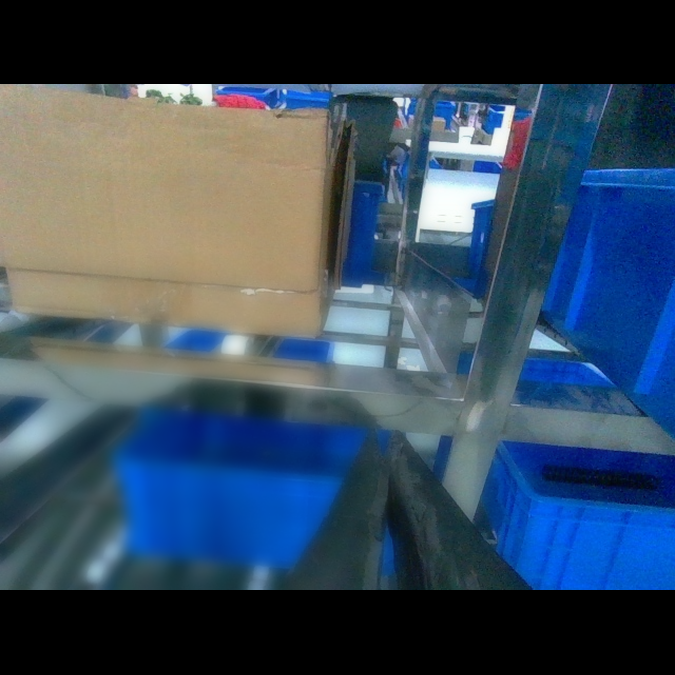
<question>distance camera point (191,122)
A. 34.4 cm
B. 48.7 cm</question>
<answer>A</answer>
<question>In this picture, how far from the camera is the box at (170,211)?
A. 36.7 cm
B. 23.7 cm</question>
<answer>A</answer>
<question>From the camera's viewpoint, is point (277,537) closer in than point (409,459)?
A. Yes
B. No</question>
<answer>B</answer>
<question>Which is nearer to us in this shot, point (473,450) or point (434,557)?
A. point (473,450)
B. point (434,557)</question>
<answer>B</answer>
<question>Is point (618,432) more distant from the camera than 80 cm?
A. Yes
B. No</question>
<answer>B</answer>
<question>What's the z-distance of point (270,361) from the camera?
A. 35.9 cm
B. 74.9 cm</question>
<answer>A</answer>
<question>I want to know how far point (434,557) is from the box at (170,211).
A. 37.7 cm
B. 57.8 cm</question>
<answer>A</answer>
